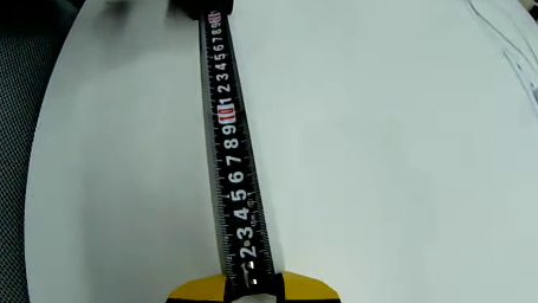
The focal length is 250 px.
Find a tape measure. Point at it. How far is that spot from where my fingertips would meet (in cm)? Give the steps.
Where the fingertips would meet: at (262, 263), depth ≈ 12.5 cm
Tape measure: at (240, 214), depth ≈ 11.5 cm
Ahead = object depth − fingertip depth = 11.5 − 12.5 = -1.0 cm
Right of the fingertips ≈ -1.1 cm
Down from the fingertips ≈ -3.1 cm
Straight-line distance = √(ahead² + right² + down²) = √((-1.0)² + (-1.1)² + (-3.1)²) = 3.4 cm
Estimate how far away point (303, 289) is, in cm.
8.7
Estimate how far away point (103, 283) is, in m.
0.12
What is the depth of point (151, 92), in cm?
16.4
